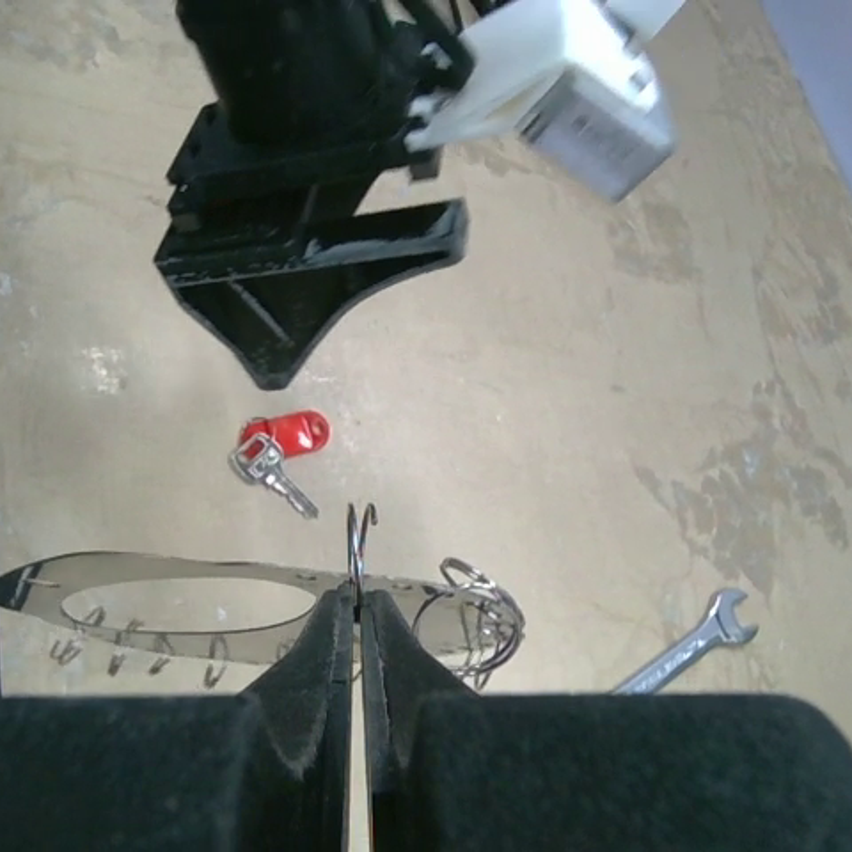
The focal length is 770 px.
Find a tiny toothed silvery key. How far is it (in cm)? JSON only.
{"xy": [258, 457], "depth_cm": 39.5}
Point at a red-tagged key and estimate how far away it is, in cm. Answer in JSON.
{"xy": [300, 430], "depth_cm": 40.7}
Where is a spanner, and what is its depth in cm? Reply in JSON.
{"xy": [723, 631], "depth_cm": 45.5}
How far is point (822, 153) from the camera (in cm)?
69.5
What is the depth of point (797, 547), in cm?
50.3
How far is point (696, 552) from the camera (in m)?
0.472
